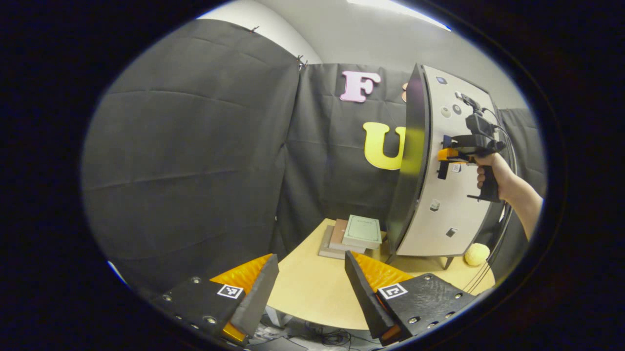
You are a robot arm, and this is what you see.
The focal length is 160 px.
The round wooden table at (x=312, y=292): more than 1000 millimetres from the lens or not? no
Quick one: depth of the point at (x=243, y=279)? [mm] No need to be exact. 85
camera to the point at (x=261, y=227) distance pls
[mm] No need to be exact. 1004
distance camera the point at (x=246, y=173)
[mm] No need to be exact. 863
So how far is the round wooden table at (x=312, y=292) from the point at (x=383, y=254)? [mm] No need to be exact. 450
